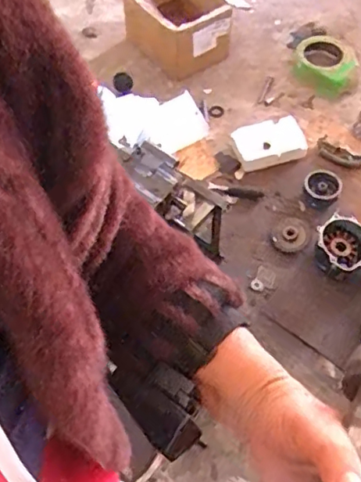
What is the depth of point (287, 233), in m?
1.60
